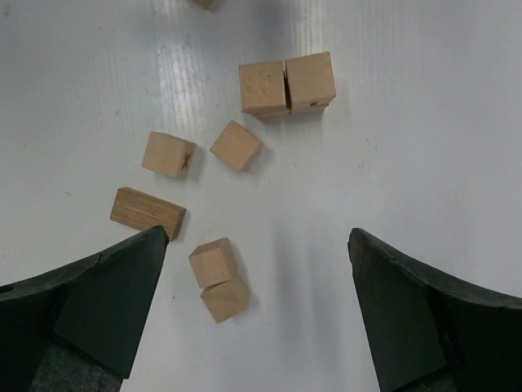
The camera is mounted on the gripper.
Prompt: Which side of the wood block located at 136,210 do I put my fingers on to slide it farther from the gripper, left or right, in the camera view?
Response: right

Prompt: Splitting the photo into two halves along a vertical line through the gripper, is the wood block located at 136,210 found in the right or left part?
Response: left

